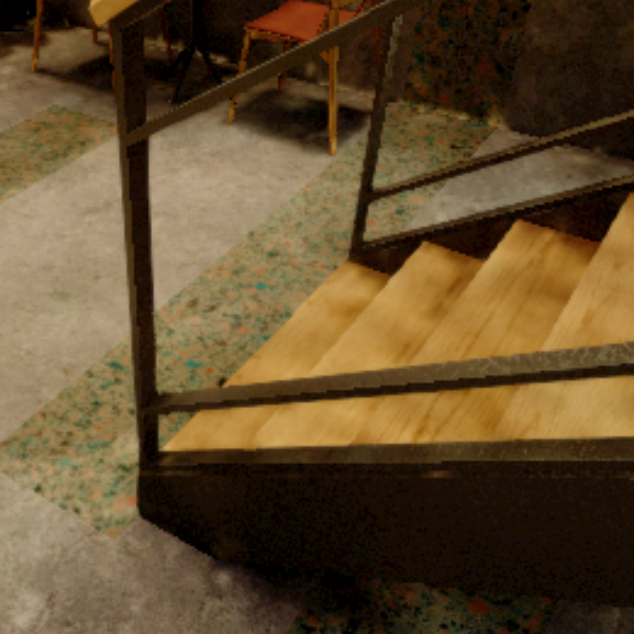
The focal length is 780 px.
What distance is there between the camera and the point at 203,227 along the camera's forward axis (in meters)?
3.20

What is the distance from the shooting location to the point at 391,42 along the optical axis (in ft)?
7.85

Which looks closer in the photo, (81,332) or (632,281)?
(632,281)

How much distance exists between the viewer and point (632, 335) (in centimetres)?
178

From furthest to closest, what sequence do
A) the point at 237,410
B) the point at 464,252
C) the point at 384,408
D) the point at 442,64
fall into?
the point at 442,64, the point at 464,252, the point at 237,410, the point at 384,408

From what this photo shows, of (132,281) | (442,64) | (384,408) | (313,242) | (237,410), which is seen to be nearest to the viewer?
(132,281)

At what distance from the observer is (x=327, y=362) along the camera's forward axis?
2107mm

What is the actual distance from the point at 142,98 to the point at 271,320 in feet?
4.70

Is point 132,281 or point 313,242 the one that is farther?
point 313,242

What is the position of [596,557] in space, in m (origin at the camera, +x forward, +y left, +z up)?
(1.35, -0.44, -0.40)

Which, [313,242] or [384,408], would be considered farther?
[313,242]

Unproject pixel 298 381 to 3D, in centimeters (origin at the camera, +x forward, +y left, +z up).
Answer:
(157, 5, -13)

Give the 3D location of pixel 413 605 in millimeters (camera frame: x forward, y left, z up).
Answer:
(1915, -224, -710)

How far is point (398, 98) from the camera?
4.31 meters

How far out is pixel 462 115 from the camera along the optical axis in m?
4.21

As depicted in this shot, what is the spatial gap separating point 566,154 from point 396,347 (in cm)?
216

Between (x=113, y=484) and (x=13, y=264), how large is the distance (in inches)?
47.1

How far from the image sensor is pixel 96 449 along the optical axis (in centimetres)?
218

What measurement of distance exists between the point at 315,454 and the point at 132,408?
0.91m

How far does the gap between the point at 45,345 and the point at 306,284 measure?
3.23 ft

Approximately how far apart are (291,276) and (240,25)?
212 cm

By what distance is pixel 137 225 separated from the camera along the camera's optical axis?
1511 millimetres

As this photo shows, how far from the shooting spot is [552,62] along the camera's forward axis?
3.91 meters
